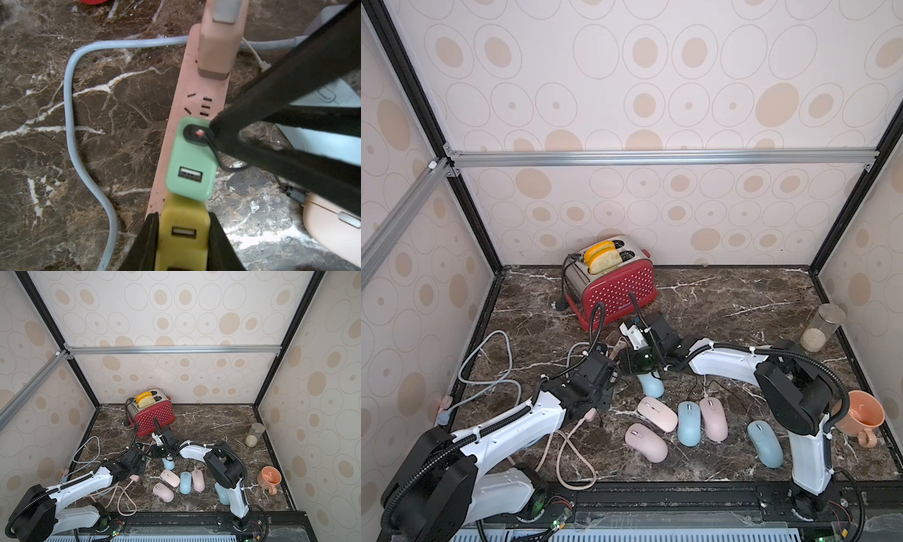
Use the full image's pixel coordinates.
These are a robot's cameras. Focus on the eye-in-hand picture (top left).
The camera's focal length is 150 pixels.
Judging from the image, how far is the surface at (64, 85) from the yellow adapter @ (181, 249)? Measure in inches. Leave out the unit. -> 7.2
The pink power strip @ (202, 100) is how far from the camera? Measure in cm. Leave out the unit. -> 13.1
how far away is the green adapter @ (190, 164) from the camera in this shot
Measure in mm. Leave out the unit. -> 82
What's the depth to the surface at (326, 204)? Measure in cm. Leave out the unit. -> 12.8
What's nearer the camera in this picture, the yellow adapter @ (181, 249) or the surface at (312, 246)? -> yellow adapter @ (181, 249)
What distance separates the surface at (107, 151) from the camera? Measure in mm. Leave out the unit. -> 158
